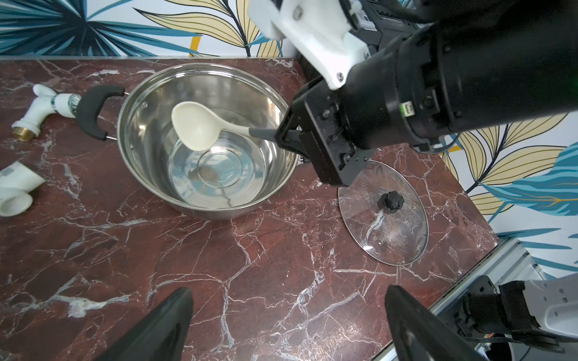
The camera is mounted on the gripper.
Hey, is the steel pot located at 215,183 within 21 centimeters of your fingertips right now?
No.

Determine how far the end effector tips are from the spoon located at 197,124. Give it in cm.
31.7

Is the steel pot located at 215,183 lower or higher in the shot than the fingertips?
Higher.

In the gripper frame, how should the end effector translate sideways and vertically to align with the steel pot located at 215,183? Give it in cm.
left: 14.1, down: 9.6

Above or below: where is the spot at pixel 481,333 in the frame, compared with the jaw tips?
Below.

